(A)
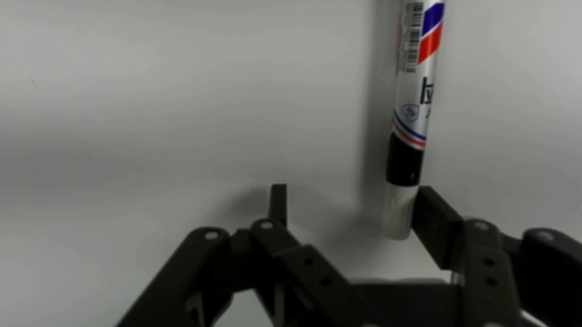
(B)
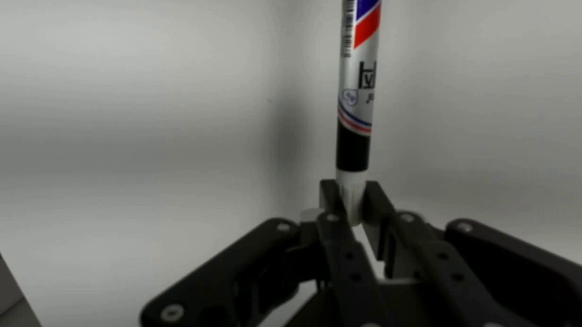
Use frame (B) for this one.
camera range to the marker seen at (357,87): 14 centimeters
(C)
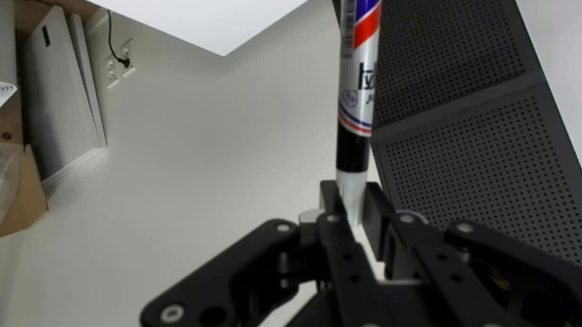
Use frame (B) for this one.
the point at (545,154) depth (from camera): 19 centimeters
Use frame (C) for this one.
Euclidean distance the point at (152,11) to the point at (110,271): 115 centimeters
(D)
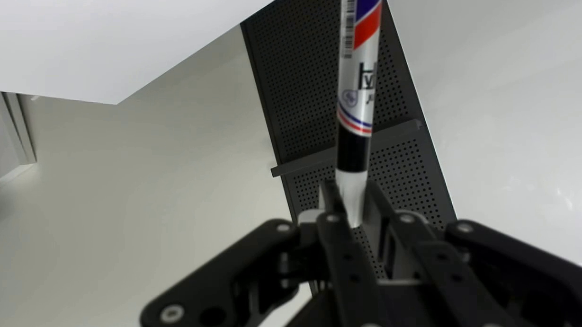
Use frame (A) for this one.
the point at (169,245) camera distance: 19 centimeters
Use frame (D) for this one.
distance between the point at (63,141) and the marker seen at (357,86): 138 centimeters
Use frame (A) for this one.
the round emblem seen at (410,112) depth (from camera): 14 centimeters
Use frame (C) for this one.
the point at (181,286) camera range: 9 centimeters
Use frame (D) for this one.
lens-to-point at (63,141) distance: 124 centimeters
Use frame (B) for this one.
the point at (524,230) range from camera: 20 centimeters
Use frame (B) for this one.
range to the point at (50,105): 25 centimeters
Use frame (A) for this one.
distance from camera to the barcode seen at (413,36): 13 centimeters
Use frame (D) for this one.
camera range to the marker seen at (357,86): 14 centimeters
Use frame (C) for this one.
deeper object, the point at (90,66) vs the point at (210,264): The point at (90,66)
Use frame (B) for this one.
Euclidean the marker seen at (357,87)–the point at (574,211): 15 centimeters
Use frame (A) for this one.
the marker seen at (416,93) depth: 14 centimeters
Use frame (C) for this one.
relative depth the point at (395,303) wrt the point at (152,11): -40 centimeters
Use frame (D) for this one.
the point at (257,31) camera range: 77 centimeters
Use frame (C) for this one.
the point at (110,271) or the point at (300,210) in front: The point at (300,210)
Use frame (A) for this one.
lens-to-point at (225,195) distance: 18 centimeters
